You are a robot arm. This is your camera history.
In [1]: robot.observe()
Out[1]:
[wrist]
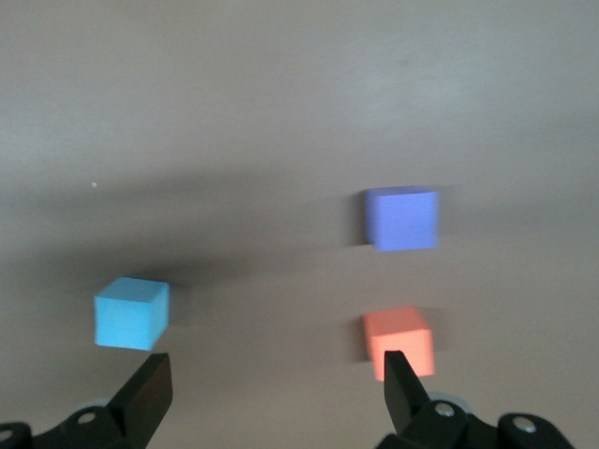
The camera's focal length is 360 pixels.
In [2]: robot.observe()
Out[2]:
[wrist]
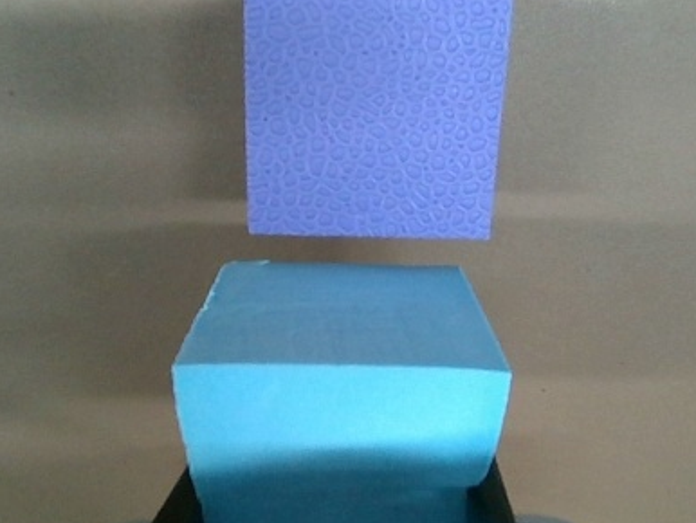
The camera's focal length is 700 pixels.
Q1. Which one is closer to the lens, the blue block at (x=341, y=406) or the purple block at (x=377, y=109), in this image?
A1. blue block

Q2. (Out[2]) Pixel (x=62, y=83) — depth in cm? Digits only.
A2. 21.5

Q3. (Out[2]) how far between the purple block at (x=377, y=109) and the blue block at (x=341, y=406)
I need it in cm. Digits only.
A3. 6.6

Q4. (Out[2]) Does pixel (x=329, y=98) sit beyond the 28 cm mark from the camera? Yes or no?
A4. no

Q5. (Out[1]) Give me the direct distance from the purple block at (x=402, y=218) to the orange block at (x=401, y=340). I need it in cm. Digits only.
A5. 14.5

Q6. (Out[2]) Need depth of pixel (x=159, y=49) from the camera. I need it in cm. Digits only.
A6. 21.1

